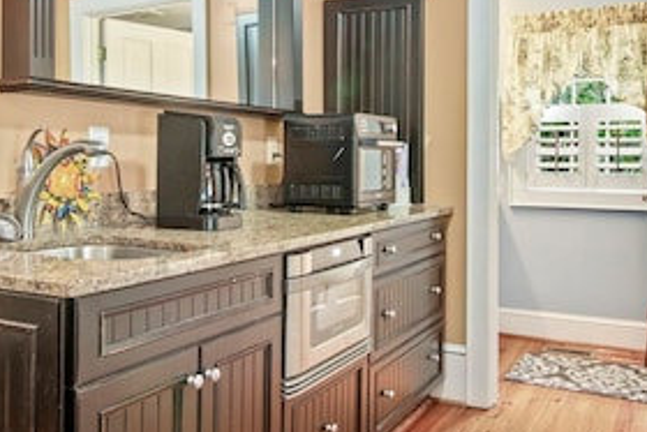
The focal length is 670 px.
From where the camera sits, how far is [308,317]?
6.77ft

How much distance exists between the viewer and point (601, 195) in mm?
4066

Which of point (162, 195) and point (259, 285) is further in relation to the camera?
point (162, 195)

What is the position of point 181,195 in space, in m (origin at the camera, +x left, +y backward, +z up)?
(0.45, -2.13, 0.07)

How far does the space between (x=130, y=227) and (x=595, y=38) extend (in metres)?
3.10

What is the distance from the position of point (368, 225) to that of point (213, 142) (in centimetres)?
64

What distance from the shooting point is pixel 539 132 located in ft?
13.9

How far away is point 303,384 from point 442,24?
1.84m

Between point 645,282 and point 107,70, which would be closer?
point 107,70

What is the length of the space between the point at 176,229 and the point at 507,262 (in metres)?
2.76

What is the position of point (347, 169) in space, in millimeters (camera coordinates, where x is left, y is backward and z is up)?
(-98, -2684, 194)

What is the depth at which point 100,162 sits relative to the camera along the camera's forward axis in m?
2.17

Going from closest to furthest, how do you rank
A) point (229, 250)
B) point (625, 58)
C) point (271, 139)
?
point (229, 250), point (271, 139), point (625, 58)

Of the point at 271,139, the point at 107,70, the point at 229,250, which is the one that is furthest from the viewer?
the point at 271,139

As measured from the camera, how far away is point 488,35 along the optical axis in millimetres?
3018

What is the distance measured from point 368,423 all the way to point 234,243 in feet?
3.58

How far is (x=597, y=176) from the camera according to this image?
4105mm

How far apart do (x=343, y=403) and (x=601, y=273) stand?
237 cm

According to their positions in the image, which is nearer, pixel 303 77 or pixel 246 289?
pixel 246 289

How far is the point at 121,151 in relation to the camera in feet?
7.46

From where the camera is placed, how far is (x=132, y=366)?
1441 mm

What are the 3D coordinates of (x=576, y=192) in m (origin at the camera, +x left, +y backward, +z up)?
(-1.56, -4.14, 0.16)

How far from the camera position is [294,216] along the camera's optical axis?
2.65 meters
